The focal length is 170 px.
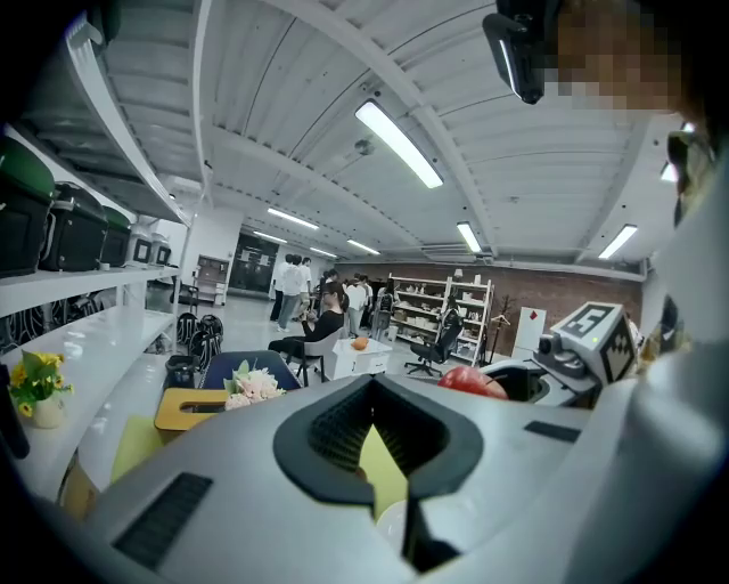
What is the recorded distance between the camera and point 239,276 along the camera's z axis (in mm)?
4815

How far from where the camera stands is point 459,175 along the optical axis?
63.49 inches

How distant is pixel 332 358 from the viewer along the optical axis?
1.83 meters

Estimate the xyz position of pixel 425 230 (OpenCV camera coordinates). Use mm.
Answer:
(1377, -1384, 3764)

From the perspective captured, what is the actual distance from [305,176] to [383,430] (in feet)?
10.02

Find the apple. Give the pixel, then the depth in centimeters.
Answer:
(472,383), 12.6 centimeters

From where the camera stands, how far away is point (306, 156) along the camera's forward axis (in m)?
2.03

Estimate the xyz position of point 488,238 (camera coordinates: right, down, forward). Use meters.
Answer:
(2.301, -0.975, 2.786)

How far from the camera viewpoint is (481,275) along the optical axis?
3899 millimetres

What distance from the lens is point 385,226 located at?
361.5cm

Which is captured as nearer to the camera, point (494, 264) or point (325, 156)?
point (325, 156)

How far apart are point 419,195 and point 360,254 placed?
3189 millimetres

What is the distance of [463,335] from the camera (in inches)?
143.45

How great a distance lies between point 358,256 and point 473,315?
3.80 metres

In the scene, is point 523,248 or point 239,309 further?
point 239,309

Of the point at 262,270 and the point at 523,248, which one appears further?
the point at 262,270

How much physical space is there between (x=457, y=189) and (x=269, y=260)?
5642mm

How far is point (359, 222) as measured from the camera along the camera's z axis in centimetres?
405.9
